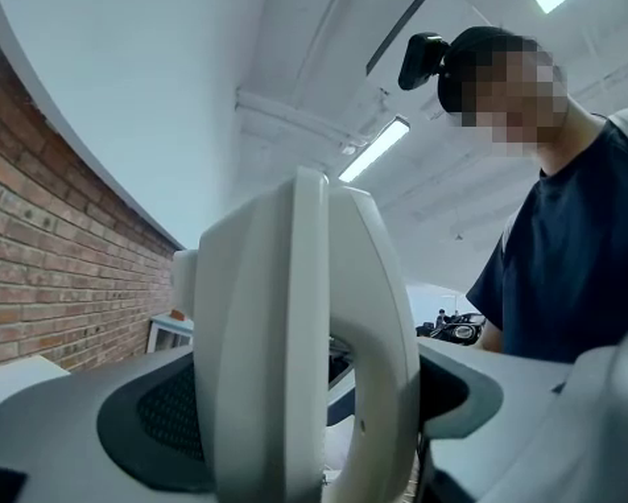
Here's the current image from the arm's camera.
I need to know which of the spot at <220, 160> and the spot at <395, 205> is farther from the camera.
the spot at <395, 205>

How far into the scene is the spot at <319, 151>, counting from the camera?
7.8 ft

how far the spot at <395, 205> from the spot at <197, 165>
11.9 ft

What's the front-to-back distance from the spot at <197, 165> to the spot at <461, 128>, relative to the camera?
2.0 ft

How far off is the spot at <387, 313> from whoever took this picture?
0.2 ft

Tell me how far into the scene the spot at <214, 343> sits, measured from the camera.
0.2 ft

